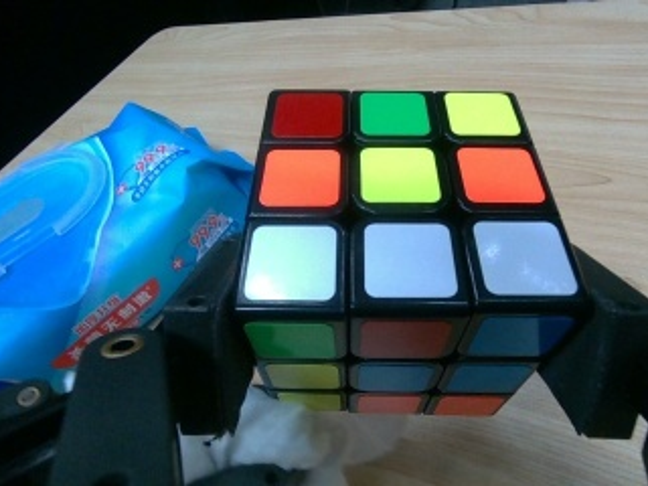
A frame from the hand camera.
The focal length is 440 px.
If you stood where the camera is, facing the same way, which way, right or left, would you turn your head to look straight at the wipes pack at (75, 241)?
(A) left
(B) right
(A) left
With only rightward moves allowed in the camera's view, which of the colour cube at (414, 294) or the wipes pack should be moved to close the gap between them?
(A) the wipes pack
(B) the colour cube
(A) the wipes pack
If you set aside whichever of the wipes pack and the colour cube at (414, 294) is farther from the camera, is the colour cube at (414, 294) what remains?
(A) yes
(B) no
(A) yes
